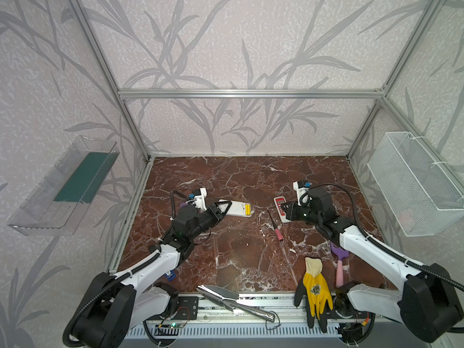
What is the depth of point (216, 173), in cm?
116.8
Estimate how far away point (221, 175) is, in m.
1.16
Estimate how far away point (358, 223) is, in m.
0.59
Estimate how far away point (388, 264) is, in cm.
47.3
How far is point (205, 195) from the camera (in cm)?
78.1
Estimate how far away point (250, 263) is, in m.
0.86
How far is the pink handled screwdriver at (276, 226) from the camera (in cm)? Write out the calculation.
Edge pixels: (270, 213), (281, 240)
Real size ~ 13.6 cm
Apparent size = sqrt((281 - 270)**2 + (240 - 213)**2) = 29 px
Focal length ~ 210 px
Distance from the camera = focal length * real size / apparent size = 210 * 13.6 / 29 = 98.5 cm
